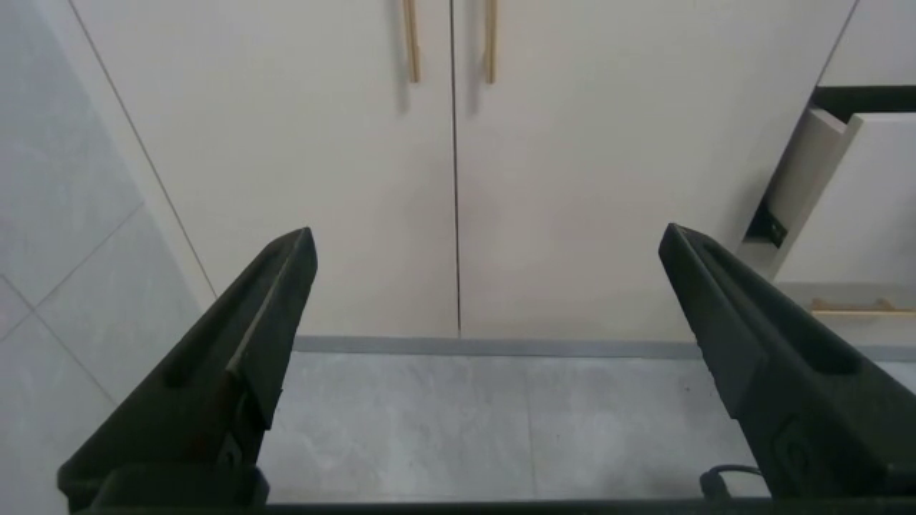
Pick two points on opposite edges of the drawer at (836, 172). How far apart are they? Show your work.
True size ≈ 23.8 cm
Edge pixels: (836, 89), (836, 283)
Size in the image = 283 - 89 = 194 px
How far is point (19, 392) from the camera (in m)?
0.480
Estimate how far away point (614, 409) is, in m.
0.821
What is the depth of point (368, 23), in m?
0.491
